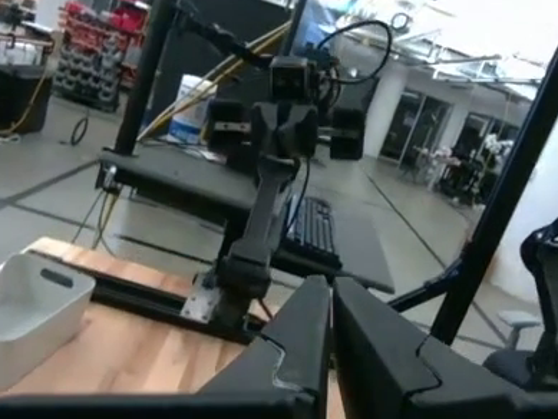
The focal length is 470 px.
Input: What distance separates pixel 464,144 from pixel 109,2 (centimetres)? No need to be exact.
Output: 335 cm.
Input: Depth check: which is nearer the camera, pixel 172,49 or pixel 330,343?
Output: Pixel 330,343.
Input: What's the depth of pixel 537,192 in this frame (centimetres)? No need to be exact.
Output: 364 cm.
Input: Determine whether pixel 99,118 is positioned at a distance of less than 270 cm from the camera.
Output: No.
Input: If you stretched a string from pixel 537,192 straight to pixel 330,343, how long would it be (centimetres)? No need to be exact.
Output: 411 cm.
